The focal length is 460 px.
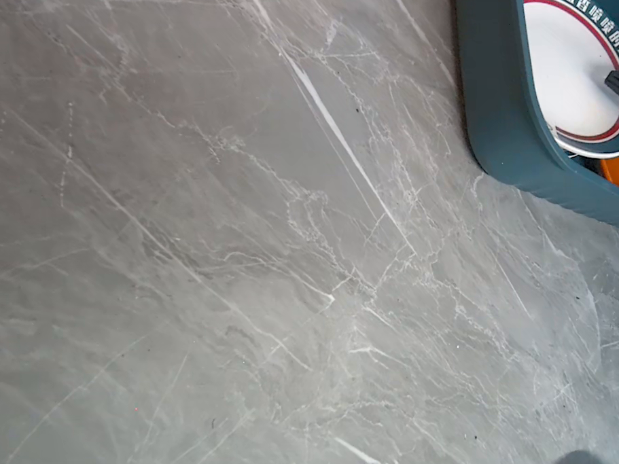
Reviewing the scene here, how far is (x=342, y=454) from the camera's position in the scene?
0.753 ft

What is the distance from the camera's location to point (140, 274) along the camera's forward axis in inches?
8.15

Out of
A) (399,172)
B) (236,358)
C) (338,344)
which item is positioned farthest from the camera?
(399,172)

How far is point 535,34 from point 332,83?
239 millimetres

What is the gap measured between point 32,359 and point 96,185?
0.064m

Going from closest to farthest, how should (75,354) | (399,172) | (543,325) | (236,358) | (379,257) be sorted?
(75,354) < (236,358) < (379,257) < (399,172) < (543,325)

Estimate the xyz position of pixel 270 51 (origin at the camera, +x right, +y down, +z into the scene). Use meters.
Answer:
(-0.018, -0.091, 0.265)

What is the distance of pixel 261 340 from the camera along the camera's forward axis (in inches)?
8.82

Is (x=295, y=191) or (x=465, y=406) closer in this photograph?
(x=295, y=191)

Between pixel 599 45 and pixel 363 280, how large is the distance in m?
0.352

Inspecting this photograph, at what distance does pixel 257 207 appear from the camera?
23.9 cm

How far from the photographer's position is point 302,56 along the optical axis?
0.276 meters

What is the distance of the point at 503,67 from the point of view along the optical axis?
28.4 centimetres

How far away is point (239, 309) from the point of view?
222 mm

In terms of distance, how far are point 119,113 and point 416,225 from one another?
169 mm

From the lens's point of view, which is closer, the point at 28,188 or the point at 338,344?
the point at 28,188

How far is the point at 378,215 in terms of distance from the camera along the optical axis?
0.909ft

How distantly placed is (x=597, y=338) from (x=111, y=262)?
0.396 meters

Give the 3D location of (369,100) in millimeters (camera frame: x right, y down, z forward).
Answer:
(41, -78, 295)

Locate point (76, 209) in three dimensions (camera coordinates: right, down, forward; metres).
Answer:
(-0.085, -0.007, 0.202)

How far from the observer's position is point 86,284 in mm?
197

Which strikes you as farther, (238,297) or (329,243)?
(329,243)

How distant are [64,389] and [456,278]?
0.218 m
